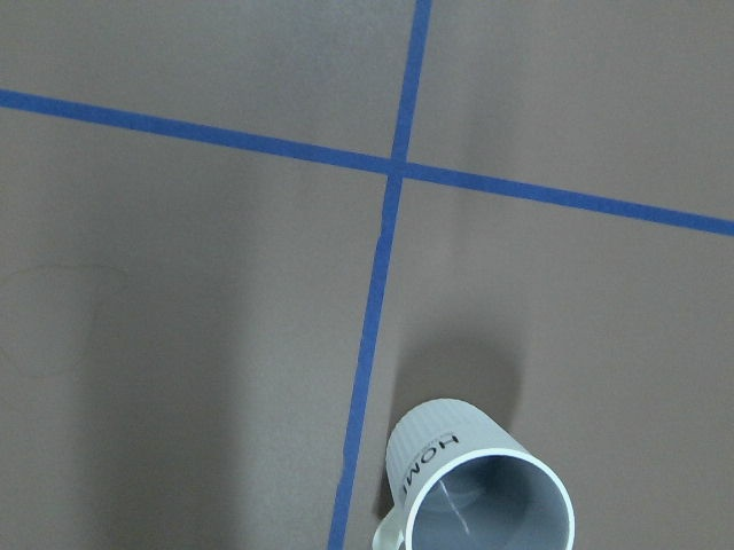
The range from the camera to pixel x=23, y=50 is 31 cm.
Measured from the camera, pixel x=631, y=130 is 35 cm away.
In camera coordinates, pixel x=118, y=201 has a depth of 32 cm.
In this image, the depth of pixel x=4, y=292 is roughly 32 cm.
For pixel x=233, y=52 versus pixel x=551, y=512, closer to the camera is pixel x=551, y=512.
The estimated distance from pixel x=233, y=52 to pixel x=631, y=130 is 26 cm.
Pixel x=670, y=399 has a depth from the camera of 36 cm.
